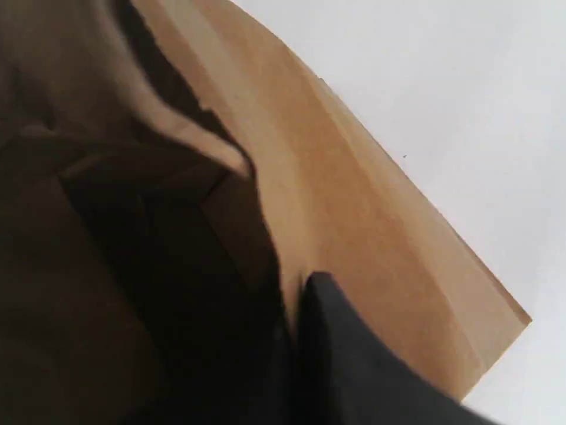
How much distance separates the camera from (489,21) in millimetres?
312

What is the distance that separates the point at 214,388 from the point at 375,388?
0.02m

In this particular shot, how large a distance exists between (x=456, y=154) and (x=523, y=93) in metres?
0.05

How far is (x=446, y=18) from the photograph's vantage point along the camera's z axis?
0.32 metres

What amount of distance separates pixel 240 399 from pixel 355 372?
0.057 feet

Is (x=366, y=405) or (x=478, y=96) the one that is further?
(x=478, y=96)

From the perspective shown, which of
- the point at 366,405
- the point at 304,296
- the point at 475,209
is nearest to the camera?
the point at 366,405

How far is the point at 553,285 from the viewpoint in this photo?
11.54 inches

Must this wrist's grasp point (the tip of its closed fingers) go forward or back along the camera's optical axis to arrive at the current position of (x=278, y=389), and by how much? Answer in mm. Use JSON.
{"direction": "back", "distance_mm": 49}

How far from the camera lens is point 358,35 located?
1.121 feet

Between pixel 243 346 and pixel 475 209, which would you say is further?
pixel 475 209

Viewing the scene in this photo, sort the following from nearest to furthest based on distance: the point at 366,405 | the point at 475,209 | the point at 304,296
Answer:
the point at 366,405
the point at 304,296
the point at 475,209

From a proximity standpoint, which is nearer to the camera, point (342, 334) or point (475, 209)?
point (342, 334)

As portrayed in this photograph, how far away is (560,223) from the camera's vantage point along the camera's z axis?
0.29 meters

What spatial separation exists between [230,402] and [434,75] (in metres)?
0.30

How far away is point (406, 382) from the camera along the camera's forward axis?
0.241ft

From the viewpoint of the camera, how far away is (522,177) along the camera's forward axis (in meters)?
0.30

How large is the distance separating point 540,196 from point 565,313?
0.07 m

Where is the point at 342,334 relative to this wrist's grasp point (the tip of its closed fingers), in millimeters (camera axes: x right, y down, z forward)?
(5, -3, -34)

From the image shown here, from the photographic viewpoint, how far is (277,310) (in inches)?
3.84

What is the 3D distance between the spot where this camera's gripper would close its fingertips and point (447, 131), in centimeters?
23.3

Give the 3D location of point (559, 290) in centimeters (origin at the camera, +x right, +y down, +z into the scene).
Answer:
(15.0, 4.2, 29.2)

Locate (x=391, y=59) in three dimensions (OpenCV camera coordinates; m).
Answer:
(0.069, -0.097, 0.335)

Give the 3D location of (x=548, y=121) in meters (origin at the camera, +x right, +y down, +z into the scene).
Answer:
(0.151, -0.052, 0.300)

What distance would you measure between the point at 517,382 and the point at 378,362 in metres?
0.25

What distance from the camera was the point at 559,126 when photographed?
298 mm
